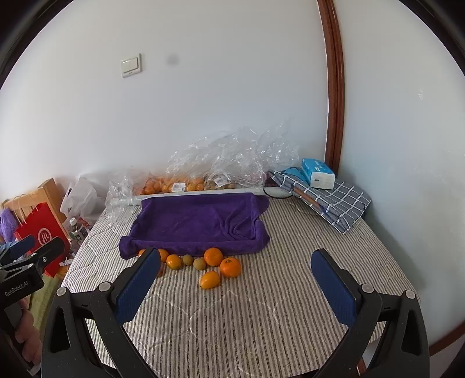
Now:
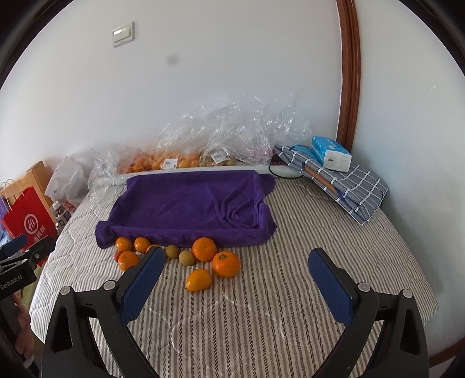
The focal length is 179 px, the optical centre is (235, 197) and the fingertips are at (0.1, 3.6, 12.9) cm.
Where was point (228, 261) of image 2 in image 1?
[232, 264]
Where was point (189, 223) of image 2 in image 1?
[200, 237]
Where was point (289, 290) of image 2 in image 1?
[280, 286]
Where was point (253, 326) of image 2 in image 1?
[253, 313]
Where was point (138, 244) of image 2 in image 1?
[161, 254]
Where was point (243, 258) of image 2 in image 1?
[244, 263]
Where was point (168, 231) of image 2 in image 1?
[184, 243]
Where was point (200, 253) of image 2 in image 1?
[210, 260]
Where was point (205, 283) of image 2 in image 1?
[215, 282]
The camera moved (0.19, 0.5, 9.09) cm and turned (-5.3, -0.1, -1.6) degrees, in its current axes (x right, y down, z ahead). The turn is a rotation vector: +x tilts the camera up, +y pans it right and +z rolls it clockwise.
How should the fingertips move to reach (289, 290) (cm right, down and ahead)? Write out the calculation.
Same point in image 1: (280, 286)
Lens distortion: large, but it mostly cancels out here
With the camera's turn undone = (280, 286) rotated by (5.3, 0.1, 1.6) degrees = (276, 267)
Shift in y = 267 − 290 = -23 px
Pixels from centre = 267 − 197 = 70 px
Depth = (focal length × move down − pixels from centre × move ahead) / shift = (179 × 0.5 − 70 × 9.09) / (-23) = (89.5 − 636.3) / (-23) = -546.8 / (-23) = 23.8 cm
Right of the camera ≈ 8.1 cm
Down from the camera ≈ 14.1 cm
From the fingertips = (right, down, depth) − fingertips = (8.1, 14.1, 23.8) − (0.1, 3.6, 12.9) = (8.0, 10.5, 10.9) cm
Is that point where the fingertips would close? no
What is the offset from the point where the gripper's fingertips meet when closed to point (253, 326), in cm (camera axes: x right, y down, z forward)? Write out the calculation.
Same point in image 1: (253, 313)
Lens distortion: too large to triangulate
Depth by eye ≈ 19.8 cm
Right of the camera ≈ 2.4 cm
Down from the camera ≈ 17.6 cm
From the fingertips = (right, down, depth) − fingertips = (2.4, 17.6, 19.8) − (0.1, 3.6, 12.9) = (2.3, 14.0, 6.9) cm
Is that point where the fingertips would close? no
